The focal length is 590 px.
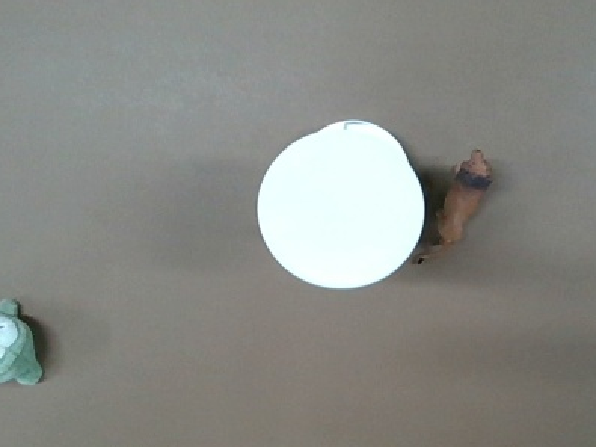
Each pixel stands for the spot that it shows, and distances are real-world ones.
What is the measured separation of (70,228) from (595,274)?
1.883 ft

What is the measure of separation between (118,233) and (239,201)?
0.459 ft

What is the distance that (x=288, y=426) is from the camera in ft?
2.169

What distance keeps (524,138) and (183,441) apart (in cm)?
51.2

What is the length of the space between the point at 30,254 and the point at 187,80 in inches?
10.36

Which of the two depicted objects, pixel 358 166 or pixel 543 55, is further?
pixel 543 55

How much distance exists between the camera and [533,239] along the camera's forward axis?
23.68 inches

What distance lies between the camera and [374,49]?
1.985 feet

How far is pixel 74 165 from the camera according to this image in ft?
2.171

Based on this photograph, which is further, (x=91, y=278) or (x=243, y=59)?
(x=91, y=278)

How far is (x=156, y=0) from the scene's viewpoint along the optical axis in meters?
0.630

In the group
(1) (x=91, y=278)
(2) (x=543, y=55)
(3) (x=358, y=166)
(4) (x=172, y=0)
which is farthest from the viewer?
(1) (x=91, y=278)

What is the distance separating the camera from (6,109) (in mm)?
665

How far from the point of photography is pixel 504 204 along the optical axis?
0.602m

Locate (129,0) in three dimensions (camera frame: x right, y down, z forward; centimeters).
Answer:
(-17.1, -22.6, 63.4)

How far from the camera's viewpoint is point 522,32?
583mm

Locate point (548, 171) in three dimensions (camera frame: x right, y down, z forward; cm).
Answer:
(26.1, -5.5, 59.3)
